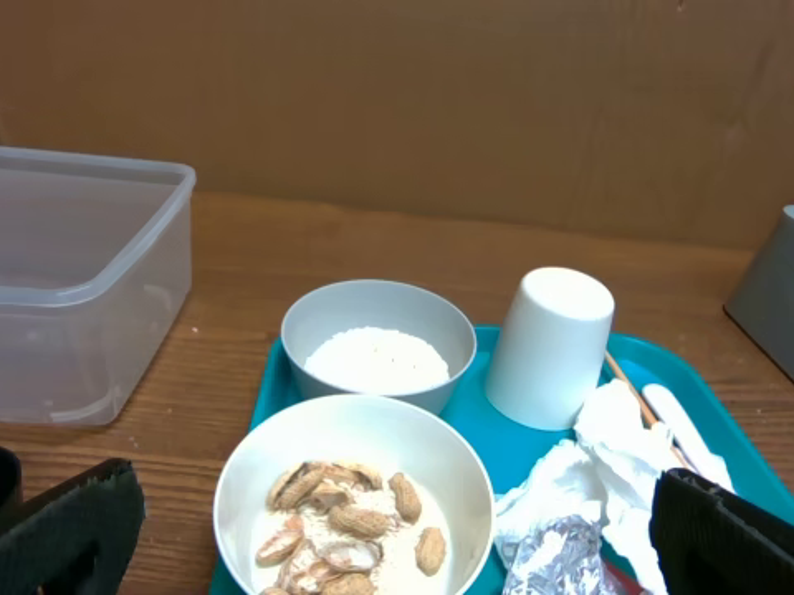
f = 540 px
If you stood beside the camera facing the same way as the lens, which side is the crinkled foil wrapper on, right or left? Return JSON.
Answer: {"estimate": "right"}
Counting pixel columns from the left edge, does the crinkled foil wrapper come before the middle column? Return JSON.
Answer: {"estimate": "no"}
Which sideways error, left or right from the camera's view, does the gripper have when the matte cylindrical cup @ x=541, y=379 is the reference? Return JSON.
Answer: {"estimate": "left"}
